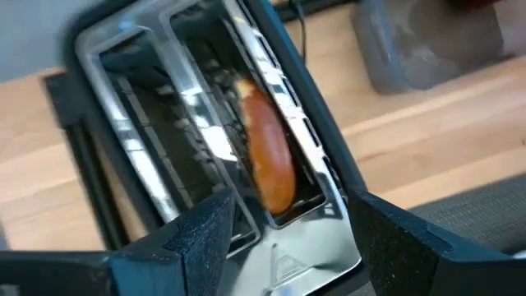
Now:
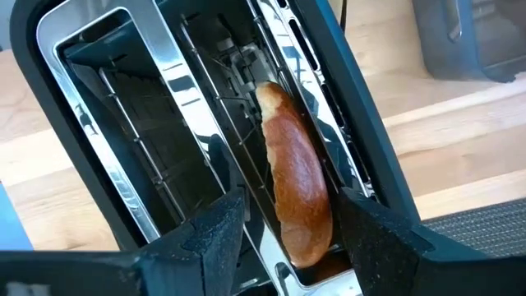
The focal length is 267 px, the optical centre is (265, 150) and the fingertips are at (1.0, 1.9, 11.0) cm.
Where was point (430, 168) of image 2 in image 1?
[388, 169]
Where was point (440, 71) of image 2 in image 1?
[382, 88]
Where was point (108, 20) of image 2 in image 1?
[135, 37]
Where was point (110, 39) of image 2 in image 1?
[135, 51]
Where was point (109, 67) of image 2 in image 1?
[127, 76]
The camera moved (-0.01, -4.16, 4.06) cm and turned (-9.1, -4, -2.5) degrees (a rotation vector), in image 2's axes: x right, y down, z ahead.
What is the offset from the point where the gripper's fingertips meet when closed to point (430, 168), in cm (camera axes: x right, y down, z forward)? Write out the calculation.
Match in image 1: (388, 169)
Lens distortion: small
Without the rotation = (388, 169) rotated by (9.1, 4, 2.5) degrees = (411, 132)
Parallax in y = 132 − 168 = -36 px
Pixels from centre = 132 − 150 = -18 px
Depth = (focal length × move down − pixels from centre × move ahead) / parallax = (267 × (-4.16) − (-18) × 4.06) / (-36) = (-1110.72 − (-73.08)) / (-36) = -1037.64 / (-36) = 28.8 cm
Right of the camera = (x − centre x) × depth / focal length = (430 − 265) × 28.8 / 267 = 17.8 cm
Down from the camera = (y − centre y) × depth / focal length = (168 − 150) × 28.8 / 267 = 1.9 cm
Offset = (right, down, depth) − fingertips = (17.8, 1.9, 28.8) − (1.0, 1.9, 11.0) = (16.8, 0.0, 17.8) cm
Is that point where the fingertips would close? no
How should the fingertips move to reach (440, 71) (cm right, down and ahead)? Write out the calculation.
Match in image 1: (382, 88)
Lens distortion: small
Without the rotation = (382, 88) rotated by (9.1, 4, 2.5) degrees = (416, 44)
Parallax in y = 44 − 71 = -27 px
Pixels from centre = 44 − 150 = -106 px
Depth = (focal length × move down − pixels from centre × move ahead) / parallax = (267 × (-4.16) − (-106) × 4.06) / (-27) = (-1110.72 − (-430.36)) / (-27) = -680.36 / (-27) = 25.2 cm
Right of the camera ≈ 16.7 cm
Down from the camera ≈ -7.5 cm
Offset = (right, down, depth) − fingertips = (16.7, -7.5, 25.2) − (1.0, 1.9, 11.0) = (15.7, -9.4, 14.2) cm
Is that point where the fingertips would close? no
